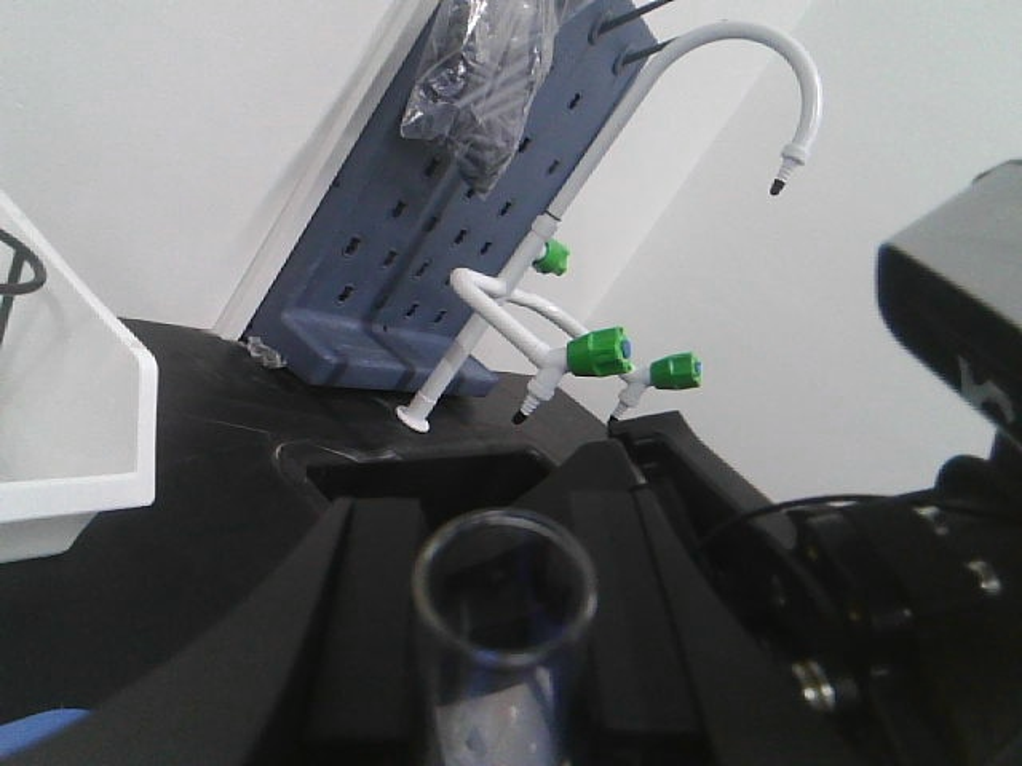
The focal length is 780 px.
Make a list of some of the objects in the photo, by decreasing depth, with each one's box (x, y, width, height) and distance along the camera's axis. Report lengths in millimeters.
- blue plastic object: [246, 0, 407, 391]; 913 mm
- black sink: [307, 448, 247, 80]; 840 mm
- clear plastic bag: [401, 0, 190, 195]; 736 mm
- white lab faucet: [396, 21, 426, 411]; 693 mm
- white lab faucet: [450, 268, 184, 155]; 666 mm
- white plastic bin: [0, 192, 158, 371]; 428 mm

